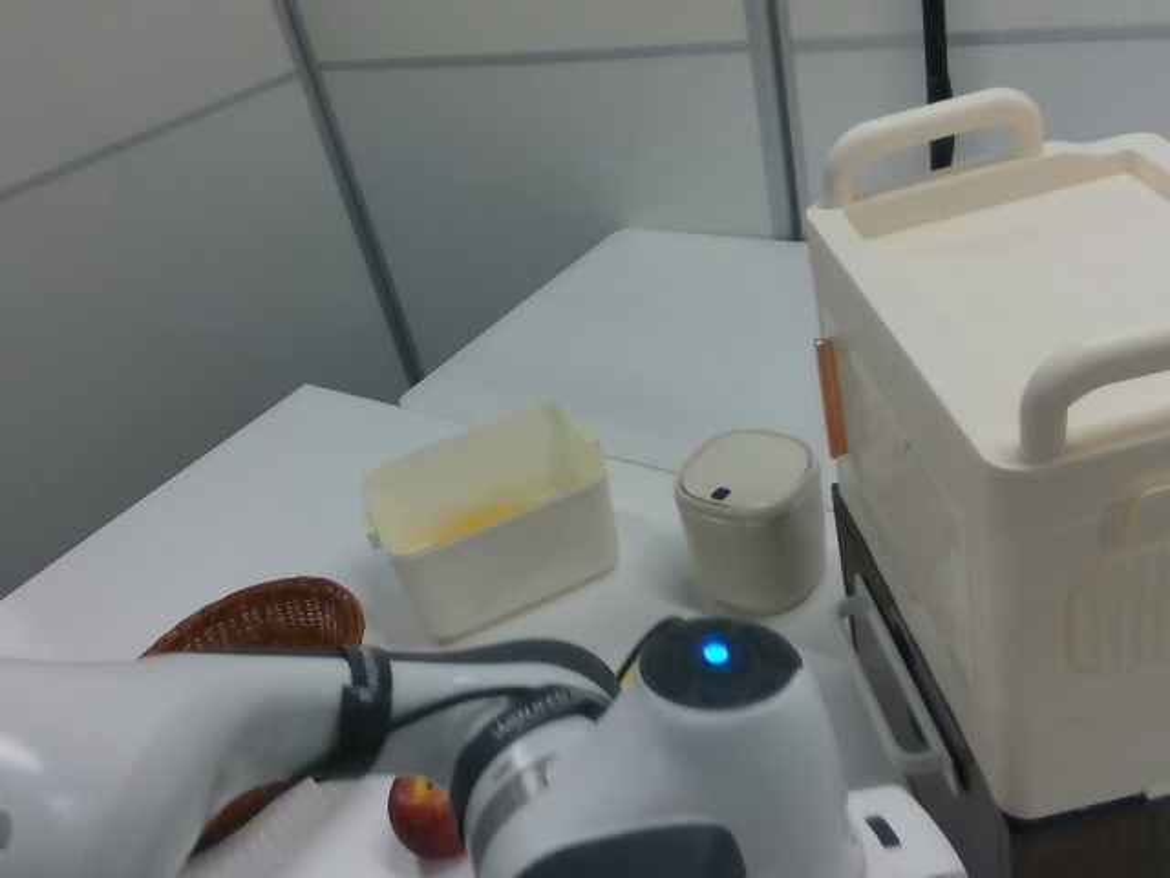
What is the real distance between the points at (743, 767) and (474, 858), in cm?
13.4
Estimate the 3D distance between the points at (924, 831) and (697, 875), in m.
0.159
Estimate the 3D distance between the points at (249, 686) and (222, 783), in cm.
4.3
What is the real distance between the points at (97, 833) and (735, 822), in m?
0.252
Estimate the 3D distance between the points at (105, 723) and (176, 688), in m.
0.043
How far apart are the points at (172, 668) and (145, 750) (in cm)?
6.1
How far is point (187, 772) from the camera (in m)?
0.426
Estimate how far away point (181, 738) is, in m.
0.429
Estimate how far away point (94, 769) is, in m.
0.394
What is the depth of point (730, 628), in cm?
50.5
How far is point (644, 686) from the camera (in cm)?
48.2
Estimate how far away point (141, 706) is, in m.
0.426
